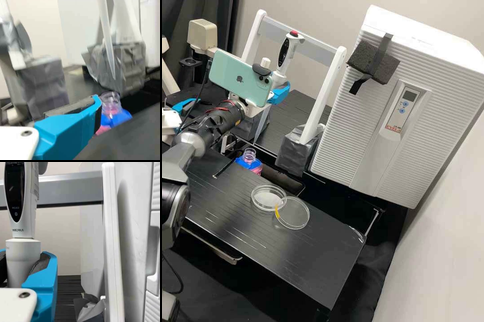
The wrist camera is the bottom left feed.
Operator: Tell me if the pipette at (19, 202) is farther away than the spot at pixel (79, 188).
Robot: No.
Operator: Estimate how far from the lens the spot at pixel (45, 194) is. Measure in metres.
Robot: 0.234 metres.
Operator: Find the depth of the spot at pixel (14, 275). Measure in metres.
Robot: 0.107 metres.
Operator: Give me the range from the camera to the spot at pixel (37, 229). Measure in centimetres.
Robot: 92.1 centimetres.
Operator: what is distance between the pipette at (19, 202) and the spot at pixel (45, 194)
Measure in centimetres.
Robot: 13.6 centimetres.
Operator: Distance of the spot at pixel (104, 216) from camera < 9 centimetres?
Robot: No.
